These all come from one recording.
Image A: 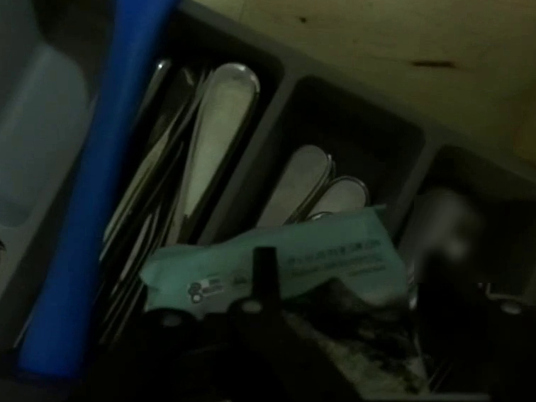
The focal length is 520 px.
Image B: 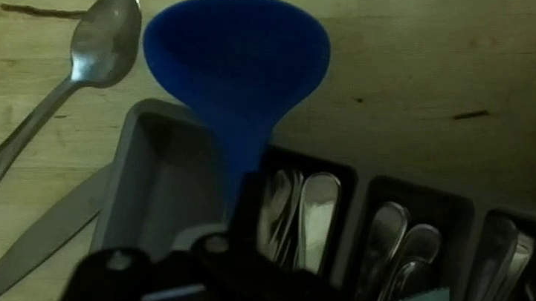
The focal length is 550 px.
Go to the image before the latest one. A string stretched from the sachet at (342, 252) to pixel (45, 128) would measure 6.9 inches.
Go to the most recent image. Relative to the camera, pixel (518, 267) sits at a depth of 11.6 inches.
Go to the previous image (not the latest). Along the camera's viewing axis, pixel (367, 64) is 10.0 inches out.
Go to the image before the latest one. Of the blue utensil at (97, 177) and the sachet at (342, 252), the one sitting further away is the blue utensil.
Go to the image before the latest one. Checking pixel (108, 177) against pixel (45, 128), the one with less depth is pixel (108, 177).
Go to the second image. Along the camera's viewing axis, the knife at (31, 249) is 14.0 inches out.
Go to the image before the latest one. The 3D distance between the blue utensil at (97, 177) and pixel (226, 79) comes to 2.7 inches.
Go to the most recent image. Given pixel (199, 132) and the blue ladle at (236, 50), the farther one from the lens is pixel (199, 132).
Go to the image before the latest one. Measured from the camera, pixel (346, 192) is 9.3 inches away.
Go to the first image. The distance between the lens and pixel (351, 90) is 8.2 inches.
